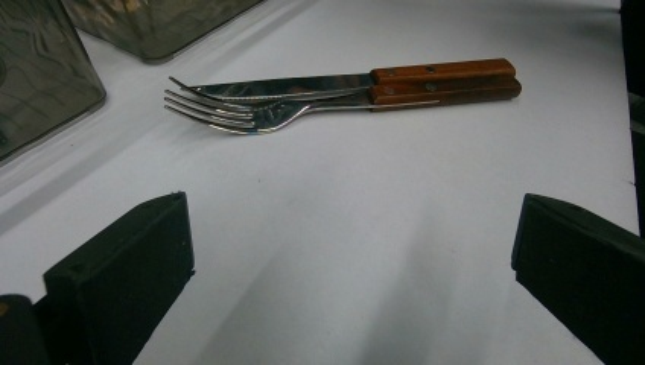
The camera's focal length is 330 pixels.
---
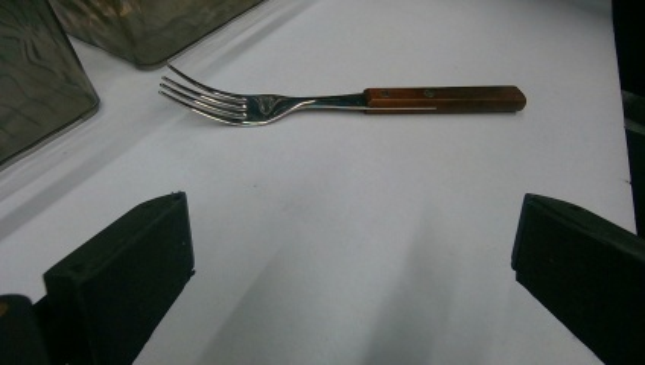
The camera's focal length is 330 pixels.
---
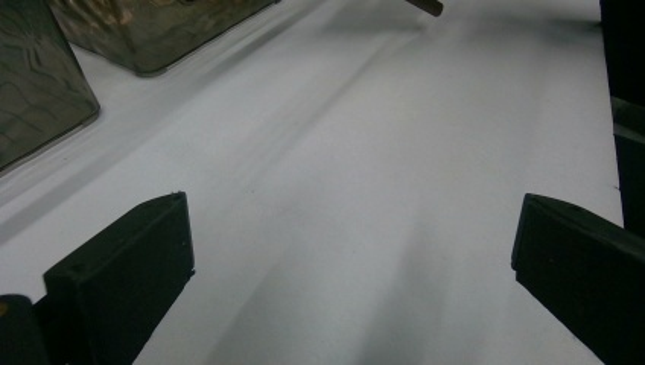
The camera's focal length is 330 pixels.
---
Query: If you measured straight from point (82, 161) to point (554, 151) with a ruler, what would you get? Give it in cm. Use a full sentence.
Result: The actual distance between point (82, 161) and point (554, 151) is close to 25.3 centimetres.
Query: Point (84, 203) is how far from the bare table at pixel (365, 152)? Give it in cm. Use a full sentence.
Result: The straight-line distance between the bare table at pixel (365, 152) and point (84, 203) is 13.3 centimetres.
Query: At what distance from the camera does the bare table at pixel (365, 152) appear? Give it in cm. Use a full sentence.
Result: Along the camera's viewing axis, the bare table at pixel (365, 152) is 17.6 centimetres out.
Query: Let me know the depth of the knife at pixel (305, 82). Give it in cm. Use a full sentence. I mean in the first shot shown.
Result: The knife at pixel (305, 82) is at a depth of 18.8 centimetres.
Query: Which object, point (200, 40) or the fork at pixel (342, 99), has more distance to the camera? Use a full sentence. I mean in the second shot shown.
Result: Between point (200, 40) and the fork at pixel (342, 99), the more distant from the lens is point (200, 40).
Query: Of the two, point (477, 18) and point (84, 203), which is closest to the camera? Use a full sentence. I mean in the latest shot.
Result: The nearer to the camera, of point (477, 18) and point (84, 203), is point (84, 203).
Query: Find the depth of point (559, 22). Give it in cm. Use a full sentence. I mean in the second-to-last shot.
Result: Point (559, 22) appears at a camera distance of 29.1 centimetres.
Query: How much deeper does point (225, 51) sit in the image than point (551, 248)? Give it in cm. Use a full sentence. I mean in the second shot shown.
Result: Seen from the camera, point (225, 51) lies further off than point (551, 248) by about 14.2 centimetres.
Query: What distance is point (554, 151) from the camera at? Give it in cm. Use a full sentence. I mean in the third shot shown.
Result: Along the camera's viewing axis, point (554, 151) is 19.4 centimetres out.
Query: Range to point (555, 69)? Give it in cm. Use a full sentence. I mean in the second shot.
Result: From where the picture was taken, point (555, 69) is about 24.0 centimetres away.
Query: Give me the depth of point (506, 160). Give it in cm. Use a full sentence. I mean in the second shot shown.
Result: The camera sees point (506, 160) at a depth of 17.8 centimetres.
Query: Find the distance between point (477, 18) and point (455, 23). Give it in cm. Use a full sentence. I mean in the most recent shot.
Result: Taking depth into account, point (477, 18) and point (455, 23) are 2.7 centimetres apart.
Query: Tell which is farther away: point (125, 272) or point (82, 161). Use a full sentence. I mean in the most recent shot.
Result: Between point (125, 272) and point (82, 161), the one lying at greater depth is point (82, 161).
